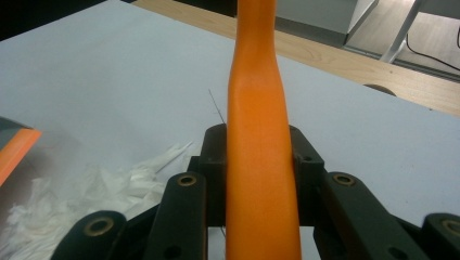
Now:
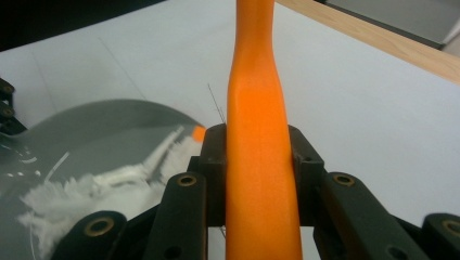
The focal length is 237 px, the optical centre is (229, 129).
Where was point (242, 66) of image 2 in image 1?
moved
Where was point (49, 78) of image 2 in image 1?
out of view
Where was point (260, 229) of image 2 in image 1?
moved
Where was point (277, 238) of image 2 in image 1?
moved
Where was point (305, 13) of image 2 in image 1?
[187, 20]
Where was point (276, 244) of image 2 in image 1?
moved
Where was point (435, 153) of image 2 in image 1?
hidden
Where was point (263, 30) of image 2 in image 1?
moved
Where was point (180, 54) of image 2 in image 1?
[48, 78]
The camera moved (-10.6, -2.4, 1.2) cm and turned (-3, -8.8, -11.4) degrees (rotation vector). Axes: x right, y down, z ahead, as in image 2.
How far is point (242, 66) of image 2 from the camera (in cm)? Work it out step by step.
Match in image 1: it moved, so can't triangulate
Estimated depth ≈ 10.4 cm
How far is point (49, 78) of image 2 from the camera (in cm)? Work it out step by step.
Match in image 1: out of view, so can't triangulate
Estimated depth ≈ 30.9 cm
